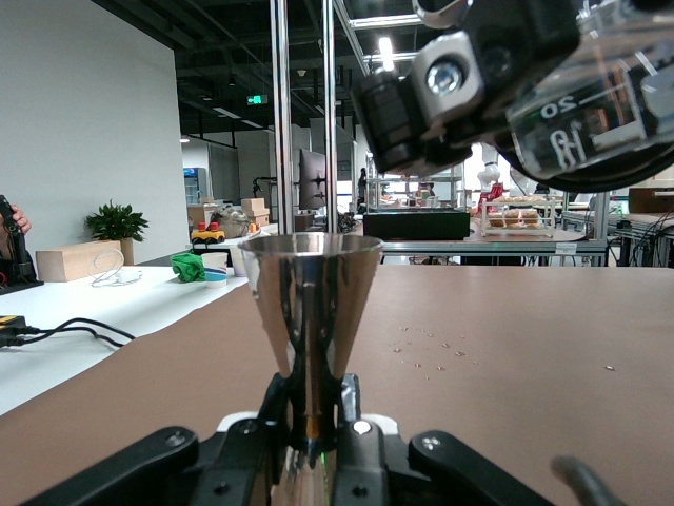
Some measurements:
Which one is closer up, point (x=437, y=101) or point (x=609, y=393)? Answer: point (x=437, y=101)
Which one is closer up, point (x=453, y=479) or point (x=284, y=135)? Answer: point (x=453, y=479)
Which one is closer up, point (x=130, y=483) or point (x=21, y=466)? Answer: point (x=130, y=483)
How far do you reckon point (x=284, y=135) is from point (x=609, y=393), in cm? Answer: 103.9
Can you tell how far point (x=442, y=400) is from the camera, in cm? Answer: 44.5
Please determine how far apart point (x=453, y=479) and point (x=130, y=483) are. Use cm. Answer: 7.6
